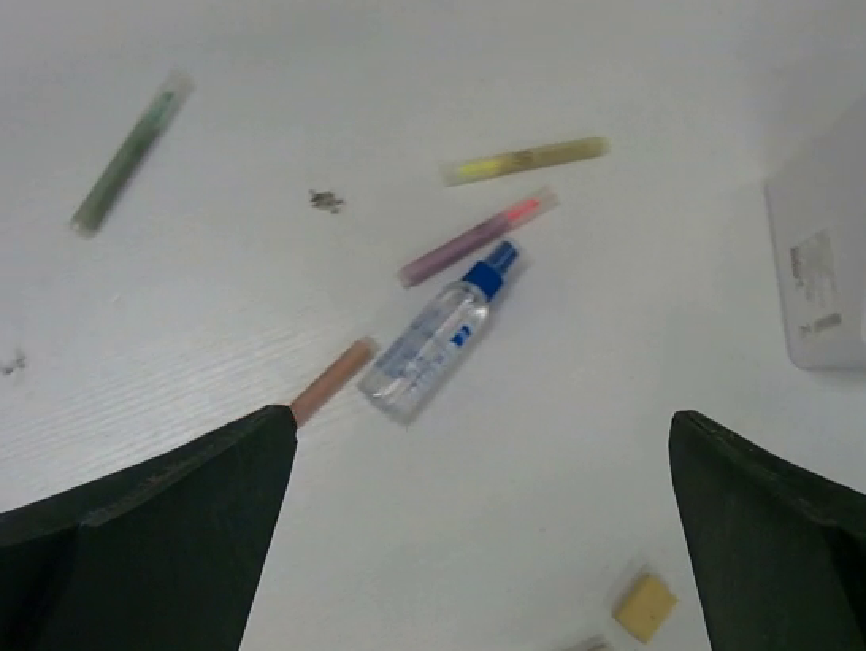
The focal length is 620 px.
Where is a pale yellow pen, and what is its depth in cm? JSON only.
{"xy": [524, 159], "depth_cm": 41.4}
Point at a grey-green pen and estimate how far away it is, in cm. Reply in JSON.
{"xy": [129, 153], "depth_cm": 37.9}
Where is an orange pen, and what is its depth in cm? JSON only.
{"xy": [335, 378], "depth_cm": 36.6}
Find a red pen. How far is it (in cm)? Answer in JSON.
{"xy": [478, 237], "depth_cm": 39.7}
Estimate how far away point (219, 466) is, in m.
0.11
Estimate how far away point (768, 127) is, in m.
0.46
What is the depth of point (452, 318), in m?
0.36
